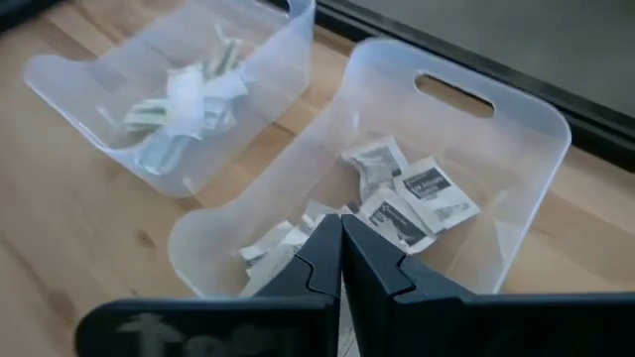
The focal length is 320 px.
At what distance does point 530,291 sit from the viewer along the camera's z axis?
209 mm

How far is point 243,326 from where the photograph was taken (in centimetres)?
3.3

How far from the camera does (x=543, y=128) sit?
18.9 cm

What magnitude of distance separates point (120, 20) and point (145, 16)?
0.102ft

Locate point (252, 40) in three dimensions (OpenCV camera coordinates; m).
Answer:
(-0.070, -0.150, 0.357)

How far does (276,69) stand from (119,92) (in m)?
0.156

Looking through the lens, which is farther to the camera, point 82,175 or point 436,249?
point 82,175

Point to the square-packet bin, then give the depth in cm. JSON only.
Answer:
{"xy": [516, 149], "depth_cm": 21.6}

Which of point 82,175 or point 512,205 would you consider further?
point 82,175

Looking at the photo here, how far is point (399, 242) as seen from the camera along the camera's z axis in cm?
20.9

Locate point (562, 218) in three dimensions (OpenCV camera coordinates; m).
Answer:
(0.178, 0.031, 0.232)

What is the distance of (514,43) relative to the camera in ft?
1.084

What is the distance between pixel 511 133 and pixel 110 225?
30.1 cm

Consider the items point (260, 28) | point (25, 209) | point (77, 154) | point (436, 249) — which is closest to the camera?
point (436, 249)

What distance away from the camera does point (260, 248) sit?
227mm

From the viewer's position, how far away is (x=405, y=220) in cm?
21.5

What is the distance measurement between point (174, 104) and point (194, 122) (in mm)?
35

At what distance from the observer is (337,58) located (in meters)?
0.336
